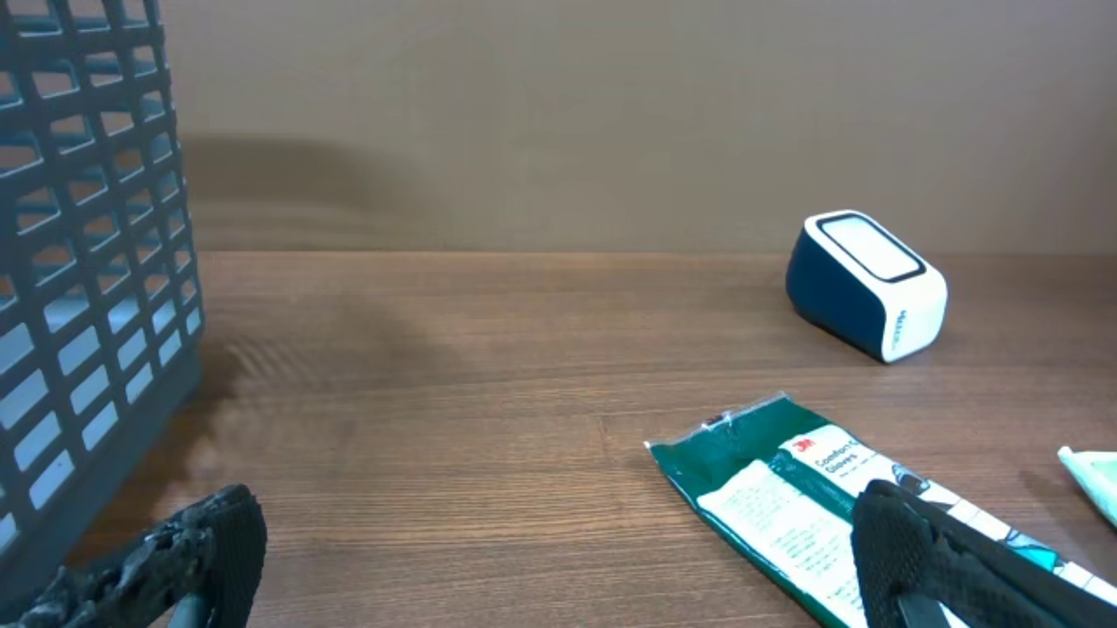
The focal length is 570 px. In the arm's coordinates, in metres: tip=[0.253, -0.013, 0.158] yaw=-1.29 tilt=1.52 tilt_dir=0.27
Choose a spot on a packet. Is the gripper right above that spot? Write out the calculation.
Packet: at (770, 470)
Going straight down, the gripper lands: below the picture
Offset right in the picture ~ 0.131 m
Offset up in the picture ~ 0.177 m
Picture right, in the arm's axes = (cos(yaw), sin(yaw)) = (cos(-1.29), sin(-1.29)) = (0.277, -0.961)
Picture up, in the arm's axes = (-sin(yaw), cos(yaw)) = (0.961, 0.277)
Move = offset right * picture right + offset up * picture up = 0.131 * (0.277, -0.961) + 0.177 * (0.961, 0.277) = (0.206, -0.077) m
Target = tip + move = (0.253, -0.013) + (0.206, -0.077) = (0.459, -0.090) m
Distance to move = sqrt(0.206**2 + (-0.077)**2) = 0.220 m
Lined up (within 0.02 m)? 0.220 >= 0.02, so no
